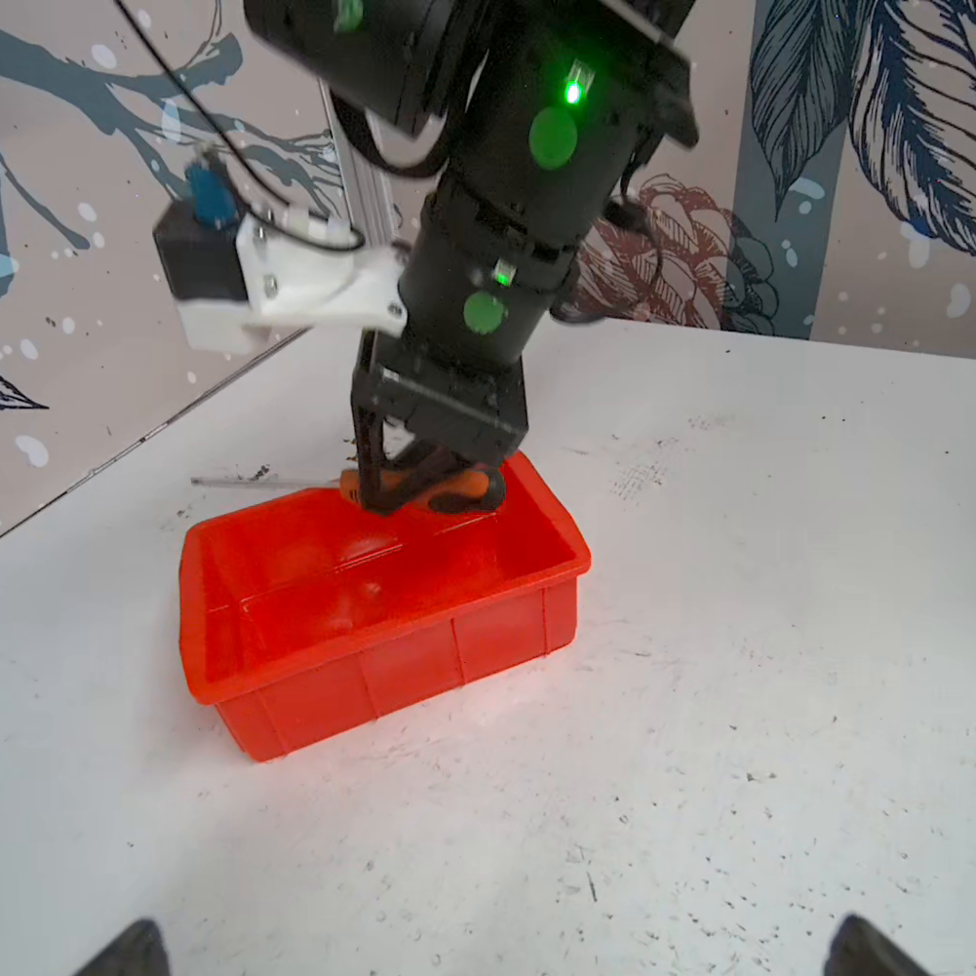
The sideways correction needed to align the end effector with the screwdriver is 0.8 centimeters to the left.
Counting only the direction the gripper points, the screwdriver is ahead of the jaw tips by 20.0 centimeters.
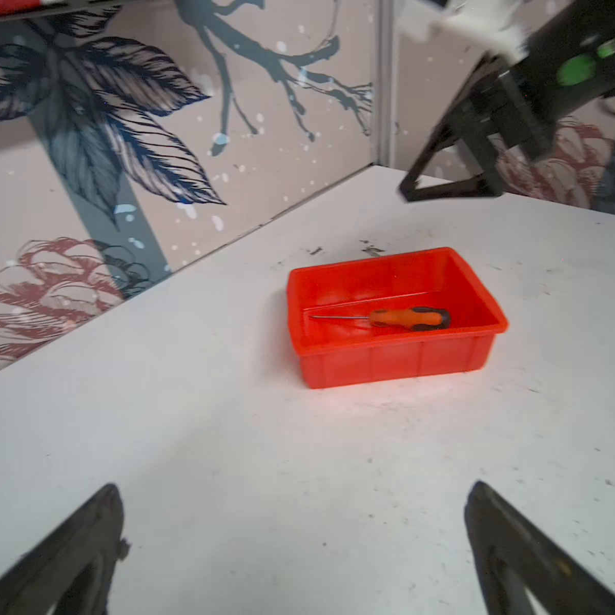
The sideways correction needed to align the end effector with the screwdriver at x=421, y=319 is 13.6 centimeters to the right.
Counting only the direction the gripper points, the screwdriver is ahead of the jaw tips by 25.0 centimeters.
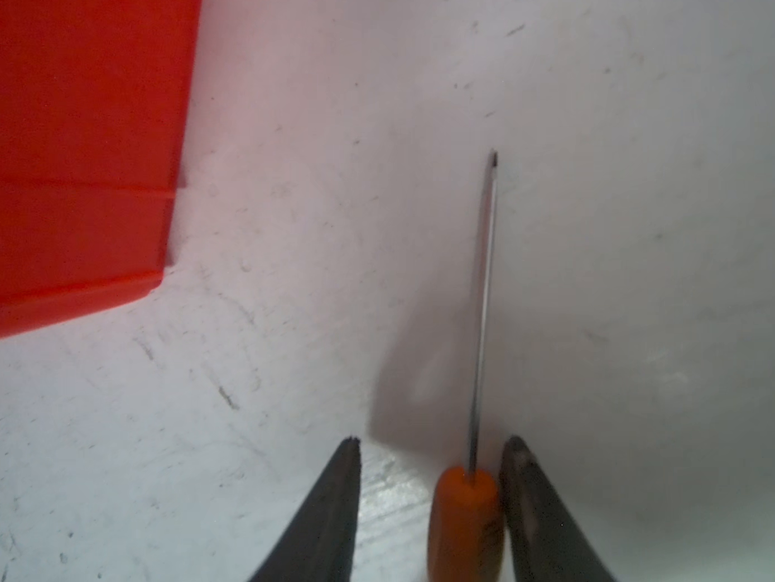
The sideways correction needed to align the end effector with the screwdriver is 0.8 centimeters to the right.
